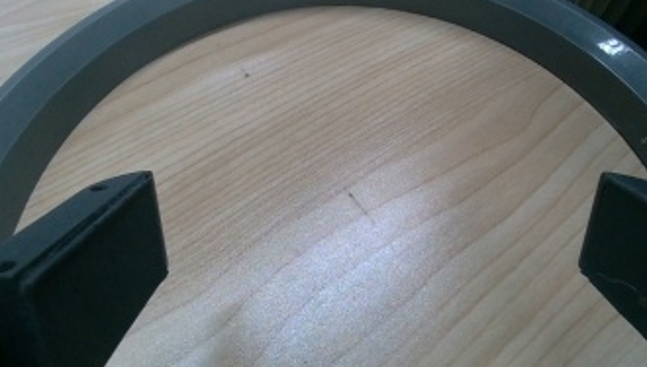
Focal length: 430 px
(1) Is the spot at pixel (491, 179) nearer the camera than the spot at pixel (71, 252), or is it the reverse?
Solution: the spot at pixel (71, 252)
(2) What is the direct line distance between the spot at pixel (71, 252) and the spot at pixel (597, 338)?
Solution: 14.1 centimeters
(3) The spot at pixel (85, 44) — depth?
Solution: 16.4 centimeters
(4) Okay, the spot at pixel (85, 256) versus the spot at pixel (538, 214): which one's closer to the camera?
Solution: the spot at pixel (85, 256)
